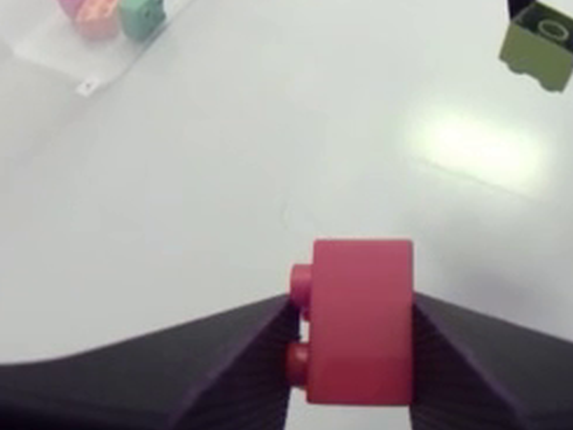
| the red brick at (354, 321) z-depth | 10 cm |
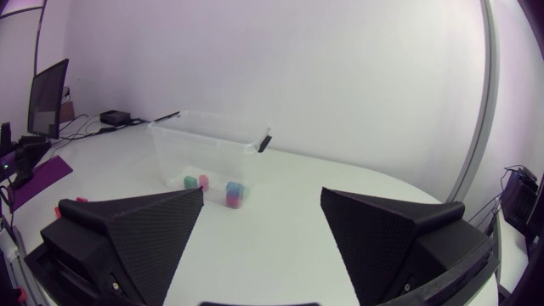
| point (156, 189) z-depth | 46 cm |
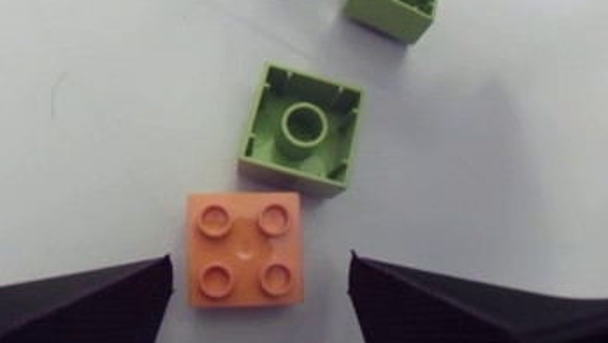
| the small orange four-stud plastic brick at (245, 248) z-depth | 10 cm |
